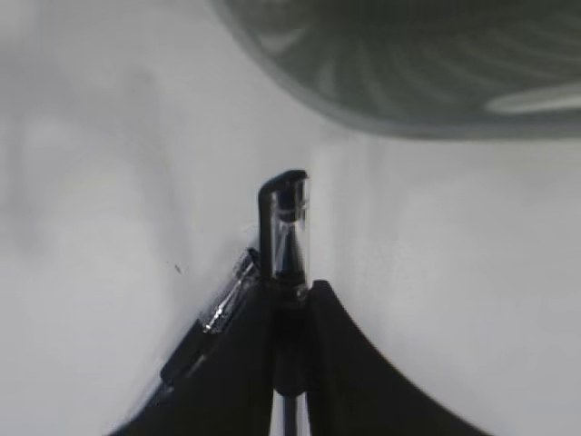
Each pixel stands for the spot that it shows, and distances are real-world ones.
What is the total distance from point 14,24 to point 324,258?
0.454 feet

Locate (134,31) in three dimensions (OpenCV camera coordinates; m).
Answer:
(-0.054, -0.058, 0.153)

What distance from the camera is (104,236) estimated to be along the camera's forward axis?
0.177 metres

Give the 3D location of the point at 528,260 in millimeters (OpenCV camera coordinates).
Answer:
(90, 23, 171)

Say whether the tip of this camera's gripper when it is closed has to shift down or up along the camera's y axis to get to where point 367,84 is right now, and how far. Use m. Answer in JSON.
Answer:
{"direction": "up", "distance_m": 0.065}

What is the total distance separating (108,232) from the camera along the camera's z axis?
17.7 cm

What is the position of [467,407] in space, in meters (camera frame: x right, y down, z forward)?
(0.075, 0.088, 0.192)

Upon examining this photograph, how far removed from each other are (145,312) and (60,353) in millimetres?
45

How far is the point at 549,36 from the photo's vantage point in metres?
0.143

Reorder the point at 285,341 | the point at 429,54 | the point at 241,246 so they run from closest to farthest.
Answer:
the point at 285,341, the point at 429,54, the point at 241,246

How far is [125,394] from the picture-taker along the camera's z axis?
0.200 metres

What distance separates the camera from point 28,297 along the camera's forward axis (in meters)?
0.188

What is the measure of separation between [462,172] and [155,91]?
0.114 m

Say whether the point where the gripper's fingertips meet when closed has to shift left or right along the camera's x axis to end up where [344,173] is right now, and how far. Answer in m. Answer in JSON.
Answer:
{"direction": "right", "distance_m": 0.020}

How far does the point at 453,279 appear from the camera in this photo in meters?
0.175

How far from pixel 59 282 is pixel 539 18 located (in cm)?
20.1

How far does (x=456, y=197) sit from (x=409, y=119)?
34 millimetres

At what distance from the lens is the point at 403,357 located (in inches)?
7.34

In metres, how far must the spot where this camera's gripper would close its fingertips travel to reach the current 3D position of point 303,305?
0.011

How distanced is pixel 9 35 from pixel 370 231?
0.481 ft

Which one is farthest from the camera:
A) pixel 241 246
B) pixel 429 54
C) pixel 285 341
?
pixel 241 246

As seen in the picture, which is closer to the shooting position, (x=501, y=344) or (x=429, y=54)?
(x=429, y=54)

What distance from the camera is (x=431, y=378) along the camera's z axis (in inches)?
7.43

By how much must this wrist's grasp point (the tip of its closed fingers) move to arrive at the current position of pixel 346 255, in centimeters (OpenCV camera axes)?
(2.2, -0.4, 5.3)

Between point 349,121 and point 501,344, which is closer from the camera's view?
point 349,121

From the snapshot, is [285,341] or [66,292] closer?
[285,341]

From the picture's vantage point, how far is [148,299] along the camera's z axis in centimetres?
18.5
